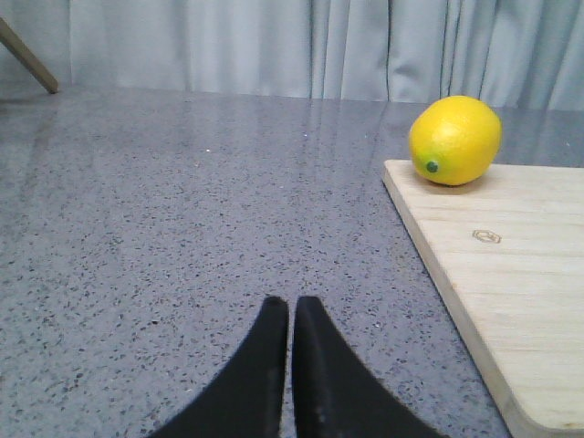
Checking: how far is the lemon seen at (455, 140) from my camera right now? -> approx. 12.8 inches
Tell me how wide the lemon seen at (455, 140) is. -> approx. 2.6 inches
